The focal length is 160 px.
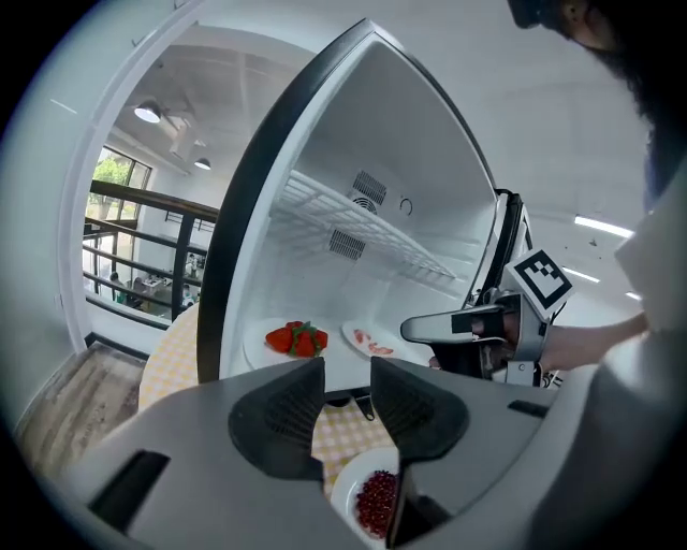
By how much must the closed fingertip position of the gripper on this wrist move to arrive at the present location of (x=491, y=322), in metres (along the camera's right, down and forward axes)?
(0.139, -0.007, 0.017)

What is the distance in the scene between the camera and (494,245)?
268 mm

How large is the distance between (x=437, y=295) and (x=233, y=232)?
15.08 inches

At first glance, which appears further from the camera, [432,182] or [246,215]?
[432,182]

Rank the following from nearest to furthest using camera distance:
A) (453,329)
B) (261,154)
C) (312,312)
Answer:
(261,154), (453,329), (312,312)

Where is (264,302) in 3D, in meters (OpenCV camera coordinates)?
(-0.167, 0.054, 0.316)

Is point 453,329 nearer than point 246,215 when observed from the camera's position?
No

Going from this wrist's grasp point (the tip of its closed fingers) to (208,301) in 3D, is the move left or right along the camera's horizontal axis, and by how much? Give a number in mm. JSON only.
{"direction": "left", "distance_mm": 109}

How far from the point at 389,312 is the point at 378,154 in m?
0.394

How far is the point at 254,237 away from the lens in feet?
0.338

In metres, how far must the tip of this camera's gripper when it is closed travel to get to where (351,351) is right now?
0.187

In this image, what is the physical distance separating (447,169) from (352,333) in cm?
38.9

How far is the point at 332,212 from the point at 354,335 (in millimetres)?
242

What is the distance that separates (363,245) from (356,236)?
0.099 feet

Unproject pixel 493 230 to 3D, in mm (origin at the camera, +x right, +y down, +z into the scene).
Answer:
(318, -99, 269)

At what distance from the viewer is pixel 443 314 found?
154 millimetres

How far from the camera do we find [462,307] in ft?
0.952

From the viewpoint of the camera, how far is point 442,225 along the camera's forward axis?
0.362 meters

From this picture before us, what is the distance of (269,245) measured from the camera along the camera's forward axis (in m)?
0.294

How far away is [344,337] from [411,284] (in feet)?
0.737

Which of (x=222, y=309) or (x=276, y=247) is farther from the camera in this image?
(x=276, y=247)

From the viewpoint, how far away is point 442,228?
361mm

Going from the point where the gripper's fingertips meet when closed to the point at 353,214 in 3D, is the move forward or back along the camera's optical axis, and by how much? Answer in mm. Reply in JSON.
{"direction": "forward", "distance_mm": 82}

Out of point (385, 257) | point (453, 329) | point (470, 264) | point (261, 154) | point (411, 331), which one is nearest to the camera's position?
point (261, 154)

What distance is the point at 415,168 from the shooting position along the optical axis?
0.296 metres

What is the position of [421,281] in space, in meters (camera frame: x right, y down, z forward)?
(0.191, 0.013, 0.382)

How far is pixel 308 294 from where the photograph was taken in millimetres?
361
